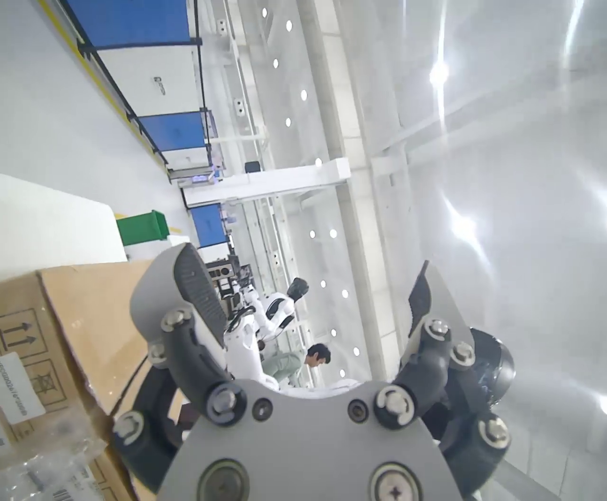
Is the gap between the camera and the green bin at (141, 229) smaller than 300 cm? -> Yes.
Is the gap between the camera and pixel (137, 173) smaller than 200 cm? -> No.
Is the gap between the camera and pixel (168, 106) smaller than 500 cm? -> Yes.
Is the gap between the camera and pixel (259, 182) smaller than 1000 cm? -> Yes.
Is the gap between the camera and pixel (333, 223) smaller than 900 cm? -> Yes.
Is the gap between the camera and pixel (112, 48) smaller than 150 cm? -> No.
